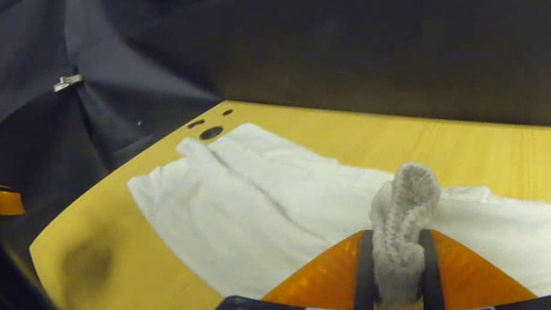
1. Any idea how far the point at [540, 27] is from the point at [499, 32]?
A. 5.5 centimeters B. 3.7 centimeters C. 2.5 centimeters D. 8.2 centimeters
A
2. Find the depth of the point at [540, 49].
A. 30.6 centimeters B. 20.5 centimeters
B
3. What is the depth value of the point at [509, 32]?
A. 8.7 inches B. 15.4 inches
A
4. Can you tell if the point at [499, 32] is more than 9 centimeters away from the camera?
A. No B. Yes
B
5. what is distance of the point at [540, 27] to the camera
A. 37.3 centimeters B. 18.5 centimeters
B
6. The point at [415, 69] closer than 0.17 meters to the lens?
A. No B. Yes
A
